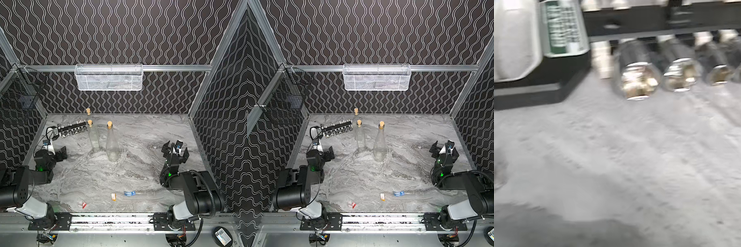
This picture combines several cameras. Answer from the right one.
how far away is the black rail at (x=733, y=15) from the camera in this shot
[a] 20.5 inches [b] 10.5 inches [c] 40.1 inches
b
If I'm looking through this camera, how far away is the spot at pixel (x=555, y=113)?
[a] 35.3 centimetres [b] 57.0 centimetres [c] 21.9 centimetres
c
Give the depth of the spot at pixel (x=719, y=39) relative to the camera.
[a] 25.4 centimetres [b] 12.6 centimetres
a
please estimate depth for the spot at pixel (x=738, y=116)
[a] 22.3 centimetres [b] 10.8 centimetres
a
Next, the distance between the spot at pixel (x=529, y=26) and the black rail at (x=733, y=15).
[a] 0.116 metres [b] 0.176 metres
b
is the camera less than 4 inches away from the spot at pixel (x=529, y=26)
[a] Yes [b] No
b
